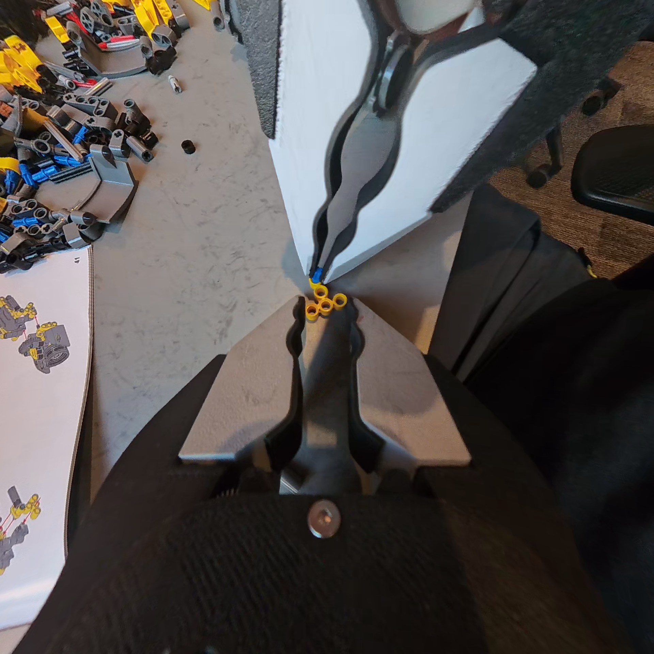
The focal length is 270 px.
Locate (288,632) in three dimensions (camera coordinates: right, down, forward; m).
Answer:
(-0.005, 0.043, 0.038)

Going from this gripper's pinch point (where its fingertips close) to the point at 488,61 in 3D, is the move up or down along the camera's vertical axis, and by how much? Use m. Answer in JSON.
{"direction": "up", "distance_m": 0.048}

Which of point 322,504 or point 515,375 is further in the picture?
point 515,375

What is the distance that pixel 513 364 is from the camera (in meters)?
0.201

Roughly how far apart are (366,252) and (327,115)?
0.166 ft

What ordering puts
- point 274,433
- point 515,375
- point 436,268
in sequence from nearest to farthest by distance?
point 274,433 < point 436,268 < point 515,375

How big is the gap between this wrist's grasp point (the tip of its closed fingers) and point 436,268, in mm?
67

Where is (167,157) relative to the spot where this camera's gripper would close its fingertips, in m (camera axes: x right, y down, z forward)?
(-0.104, -0.096, 0.027)

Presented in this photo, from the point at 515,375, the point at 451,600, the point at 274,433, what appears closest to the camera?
the point at 451,600

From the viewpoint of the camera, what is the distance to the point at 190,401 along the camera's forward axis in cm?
7.7

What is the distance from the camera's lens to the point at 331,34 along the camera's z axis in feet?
0.226

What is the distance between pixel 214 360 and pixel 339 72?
0.092m

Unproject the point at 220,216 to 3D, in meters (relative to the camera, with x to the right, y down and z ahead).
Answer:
(-0.066, -0.068, 0.169)

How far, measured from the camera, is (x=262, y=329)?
0.349 feet

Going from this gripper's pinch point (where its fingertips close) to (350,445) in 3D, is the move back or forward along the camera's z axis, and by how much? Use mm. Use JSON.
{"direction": "back", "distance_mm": 73}

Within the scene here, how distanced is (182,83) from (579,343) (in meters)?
0.320

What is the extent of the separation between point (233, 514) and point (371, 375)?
0.051 m

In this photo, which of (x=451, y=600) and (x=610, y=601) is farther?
(x=610, y=601)

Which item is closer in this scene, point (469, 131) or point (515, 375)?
point (469, 131)

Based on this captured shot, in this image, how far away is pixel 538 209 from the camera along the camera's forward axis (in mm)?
927

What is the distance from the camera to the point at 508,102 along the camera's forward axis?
7.0 cm

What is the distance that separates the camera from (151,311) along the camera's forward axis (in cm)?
15.5

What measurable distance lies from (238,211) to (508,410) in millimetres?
213

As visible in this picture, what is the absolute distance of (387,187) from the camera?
93 millimetres

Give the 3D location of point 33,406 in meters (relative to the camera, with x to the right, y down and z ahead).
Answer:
(-0.148, 0.040, 0.139)

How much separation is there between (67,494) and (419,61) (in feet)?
0.675

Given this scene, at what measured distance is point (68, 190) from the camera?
17.3 centimetres
